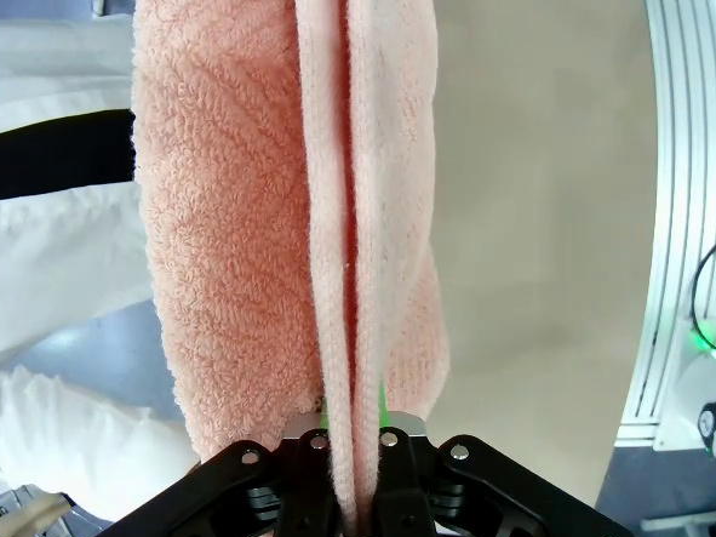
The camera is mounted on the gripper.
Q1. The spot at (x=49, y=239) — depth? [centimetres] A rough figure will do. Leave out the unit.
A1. 39

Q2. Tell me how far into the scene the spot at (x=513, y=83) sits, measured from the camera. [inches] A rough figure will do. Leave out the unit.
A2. 17

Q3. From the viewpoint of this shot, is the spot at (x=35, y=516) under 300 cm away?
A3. Yes.

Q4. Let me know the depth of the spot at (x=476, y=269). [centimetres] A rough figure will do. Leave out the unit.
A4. 49

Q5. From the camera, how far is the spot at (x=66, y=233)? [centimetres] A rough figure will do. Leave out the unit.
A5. 41

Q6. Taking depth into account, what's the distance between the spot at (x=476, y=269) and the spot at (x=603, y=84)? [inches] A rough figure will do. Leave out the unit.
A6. 10

